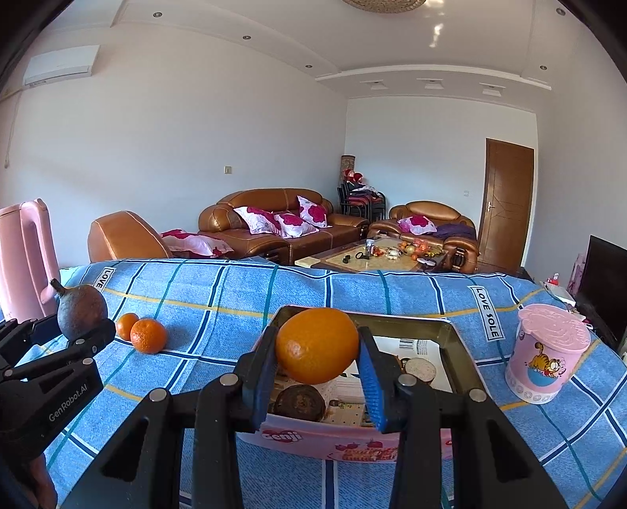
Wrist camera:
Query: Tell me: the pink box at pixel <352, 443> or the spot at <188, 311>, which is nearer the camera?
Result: the pink box at pixel <352, 443>
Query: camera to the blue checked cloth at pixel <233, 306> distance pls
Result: 29.7 centimeters
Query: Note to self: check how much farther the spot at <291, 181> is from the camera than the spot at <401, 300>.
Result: 305.5 centimeters
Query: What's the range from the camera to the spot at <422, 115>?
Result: 337.9 centimeters
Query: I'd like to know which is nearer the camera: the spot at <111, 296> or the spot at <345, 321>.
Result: the spot at <345, 321>
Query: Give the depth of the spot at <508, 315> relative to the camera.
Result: 26.9 centimeters
